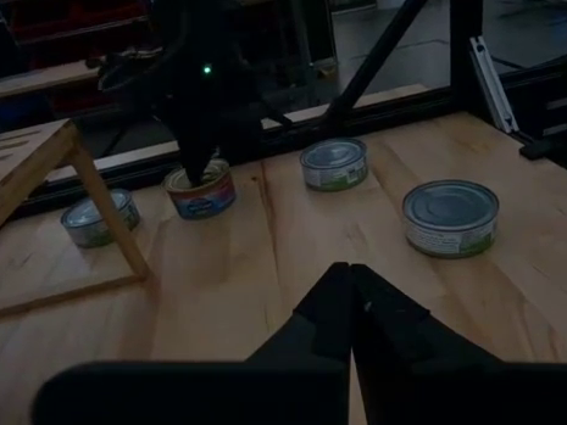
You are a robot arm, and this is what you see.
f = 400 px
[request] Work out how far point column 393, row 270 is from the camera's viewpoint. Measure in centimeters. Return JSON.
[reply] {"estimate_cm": 34}
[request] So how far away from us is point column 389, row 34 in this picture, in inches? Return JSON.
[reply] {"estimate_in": 21}
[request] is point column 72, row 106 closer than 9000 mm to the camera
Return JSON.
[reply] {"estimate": true}
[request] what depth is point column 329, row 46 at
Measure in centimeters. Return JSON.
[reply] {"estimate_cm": 347}
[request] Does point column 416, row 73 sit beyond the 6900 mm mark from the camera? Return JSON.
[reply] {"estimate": false}
